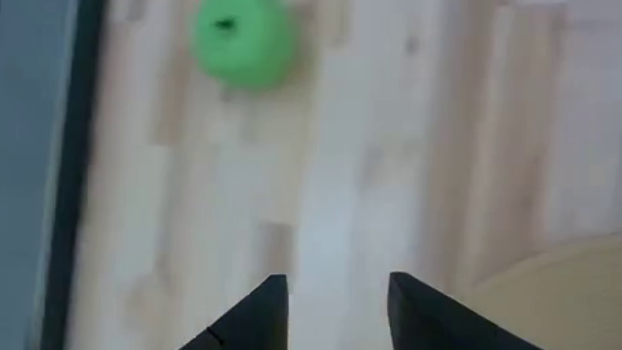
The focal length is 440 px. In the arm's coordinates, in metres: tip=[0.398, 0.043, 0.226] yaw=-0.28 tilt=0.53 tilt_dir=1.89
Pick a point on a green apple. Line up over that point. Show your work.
Green apple: at (243, 39)
Where the gripper would land: (409, 268)
Gap right in the picture ≈ -0.105 m
Gap up in the picture ≈ 0.161 m
Picture right, in the arm's axes = (cos(yaw), sin(yaw)) = (cos(-0.28), sin(-0.28)) = (0.961, -0.276)
Picture up, in the arm's axes = (-sin(yaw), cos(yaw)) = (0.276, 0.961)
Move = gap right × picture right + gap up × picture up = -0.105 × (0.961, -0.276) + 0.161 × (0.276, 0.961) = (-0.056, 0.184) m
Target = tip + move = (0.398, 0.043) + (-0.056, 0.184) = (0.342, 0.227) m
Length of the move = √((-0.056)² + 0.184²) = 0.192 m
Lined up to begin with (within 0.02 m)? 0.192 ≥ 0.02, so no
